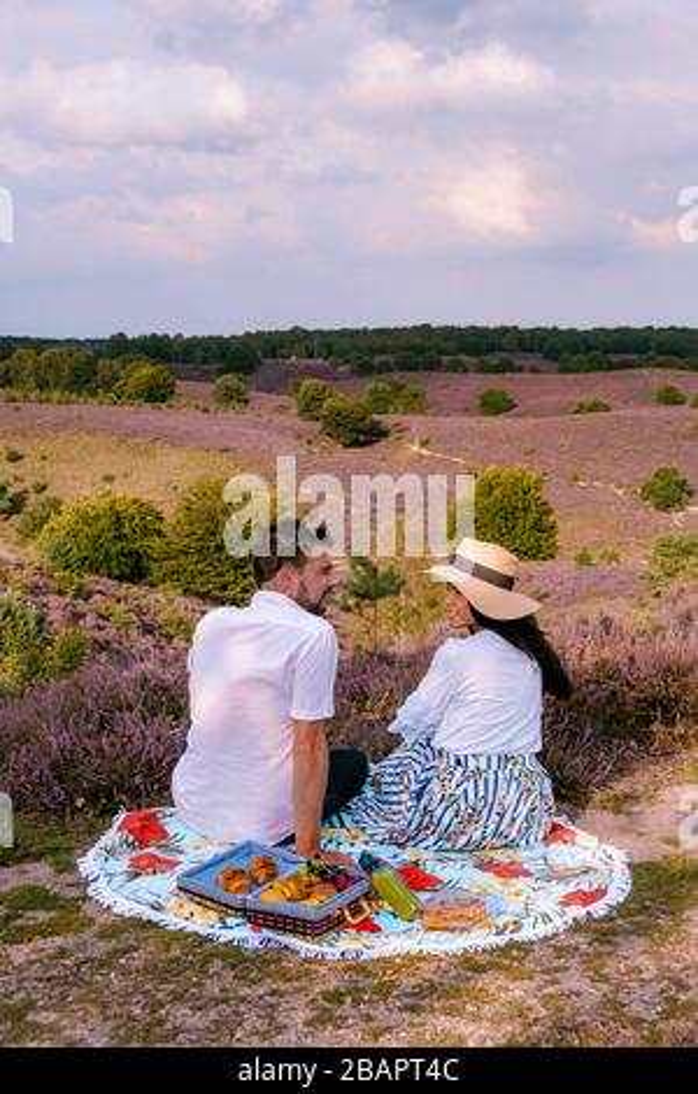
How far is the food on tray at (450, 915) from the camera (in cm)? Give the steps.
Opposite edges: (421, 918), (486, 912)
Real size ≈ 22.8 cm
Size in pixels = √((486 − 421)² + (918 − 912)²) = 65 px
Focal length ≈ 1250 px
Depth = focal length × real size / size in pixels = 1250 × 22.8 / 65 = 438.5 cm
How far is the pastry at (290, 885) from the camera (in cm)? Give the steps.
Opposite edges: (273, 886), (303, 877)
Real size ≈ 11.0 cm
Size in pixels = √((303 − 273)² + (886 − 877)²) = 31 px
Depth = focal length × real size / size in pixels = 1250 × 11.0 / 31 = 443.5 cm
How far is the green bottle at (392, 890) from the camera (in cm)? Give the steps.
Opposite edges: (363, 851), (413, 918)
Real size ≈ 29.6 cm
Size in pixels = √((413 − 363)² + (918 − 851)²) = 84 px
Depth = focal length × real size / size in pixels = 1250 × 29.6 / 84 = 440.5 cm
